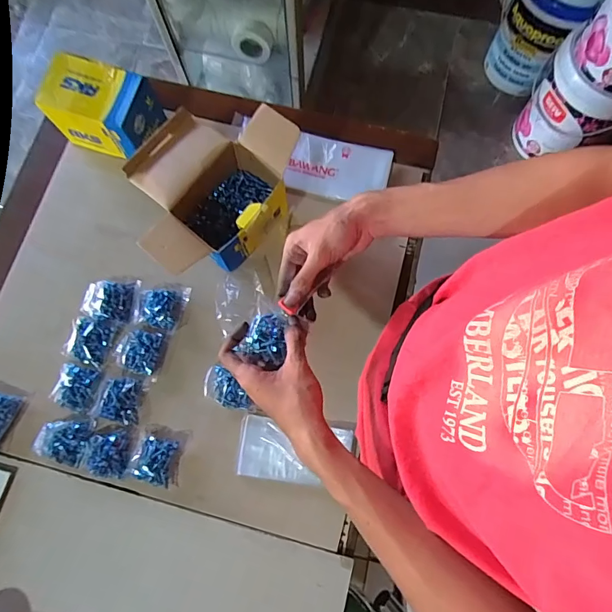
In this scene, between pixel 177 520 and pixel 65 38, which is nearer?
pixel 177 520

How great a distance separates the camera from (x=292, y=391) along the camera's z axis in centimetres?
39.9

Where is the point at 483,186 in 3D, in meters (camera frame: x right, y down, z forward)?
(0.166, -0.112, 0.393)

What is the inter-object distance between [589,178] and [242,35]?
3.501 feet

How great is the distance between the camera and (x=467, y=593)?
1.019ft

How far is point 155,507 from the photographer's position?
1.905 ft

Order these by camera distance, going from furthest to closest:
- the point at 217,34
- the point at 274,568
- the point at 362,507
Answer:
the point at 217,34 → the point at 274,568 → the point at 362,507

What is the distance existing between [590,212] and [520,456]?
0.15 metres

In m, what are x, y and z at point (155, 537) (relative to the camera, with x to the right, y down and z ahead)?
(-0.205, 0.315, 0.571)

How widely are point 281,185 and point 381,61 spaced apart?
1382 millimetres

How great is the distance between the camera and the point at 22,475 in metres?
0.57

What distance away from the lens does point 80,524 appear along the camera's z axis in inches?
22.29

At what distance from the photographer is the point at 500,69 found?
153.3 centimetres

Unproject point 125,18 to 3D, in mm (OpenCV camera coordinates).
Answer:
(-752, -1198, 1747)

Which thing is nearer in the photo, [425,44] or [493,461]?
[493,461]

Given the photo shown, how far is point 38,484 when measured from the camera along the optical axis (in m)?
0.57

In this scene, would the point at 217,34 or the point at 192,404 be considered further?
the point at 217,34

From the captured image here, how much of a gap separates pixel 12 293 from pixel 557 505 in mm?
756

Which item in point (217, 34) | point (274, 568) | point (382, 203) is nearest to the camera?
point (382, 203)

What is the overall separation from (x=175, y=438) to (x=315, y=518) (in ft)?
0.75

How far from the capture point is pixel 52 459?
1.968ft

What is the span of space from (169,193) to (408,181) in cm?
39.4

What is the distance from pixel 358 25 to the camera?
64.90 inches
